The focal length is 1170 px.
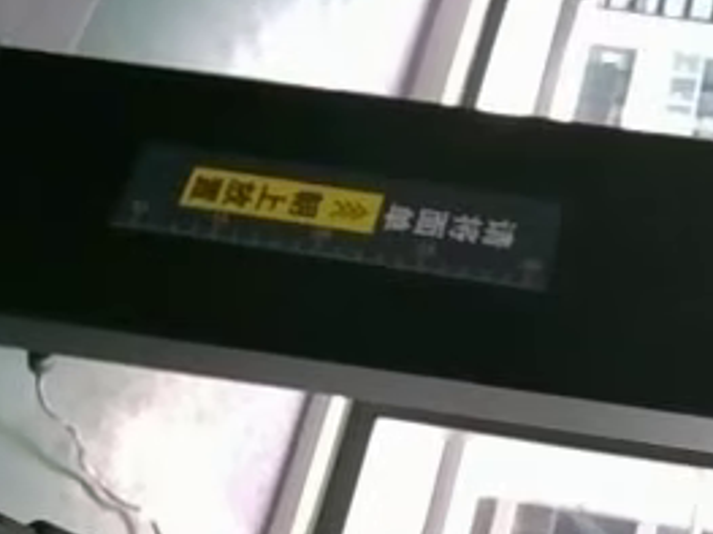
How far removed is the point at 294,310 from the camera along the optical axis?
1.945 ft

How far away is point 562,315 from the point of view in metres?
0.56

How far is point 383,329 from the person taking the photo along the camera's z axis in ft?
1.89

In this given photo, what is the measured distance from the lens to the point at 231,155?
0.64 m

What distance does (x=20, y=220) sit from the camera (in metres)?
0.65

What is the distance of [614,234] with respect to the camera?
1.880 feet

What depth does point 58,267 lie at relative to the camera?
0.63 metres

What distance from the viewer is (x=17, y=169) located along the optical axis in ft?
2.19
